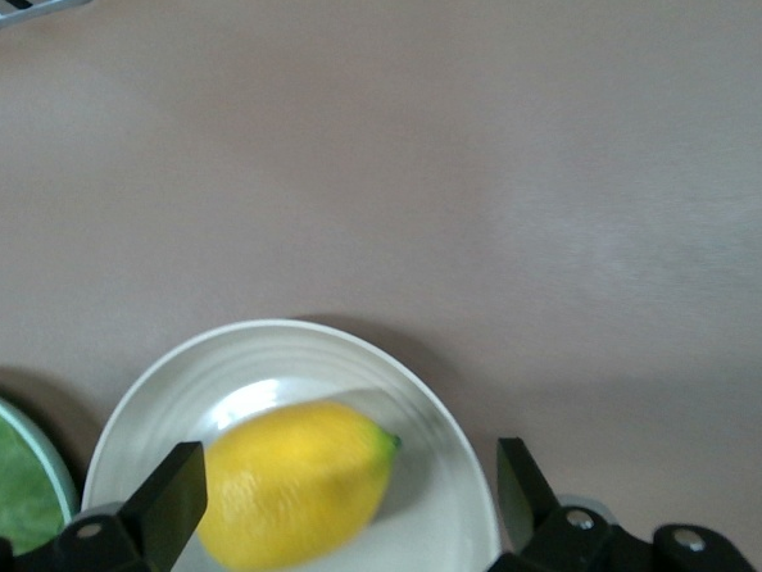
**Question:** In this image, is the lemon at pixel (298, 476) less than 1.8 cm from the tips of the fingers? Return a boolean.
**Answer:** False

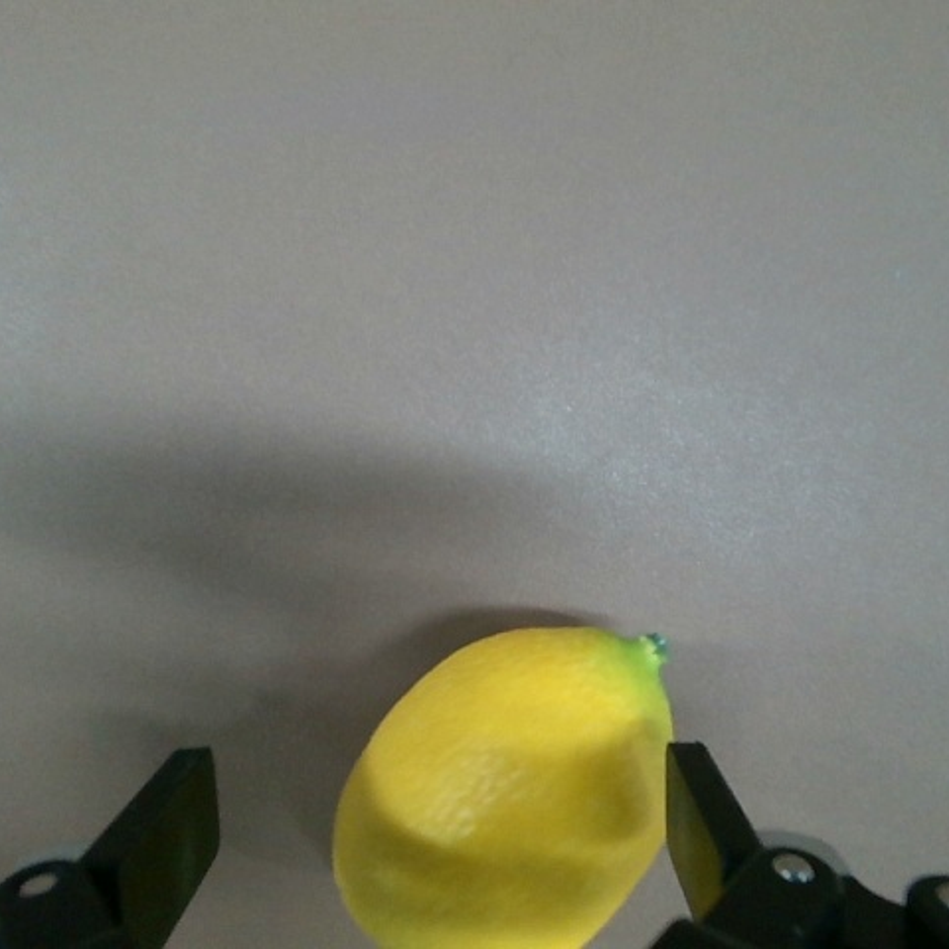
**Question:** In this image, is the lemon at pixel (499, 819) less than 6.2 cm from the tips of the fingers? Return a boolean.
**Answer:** True

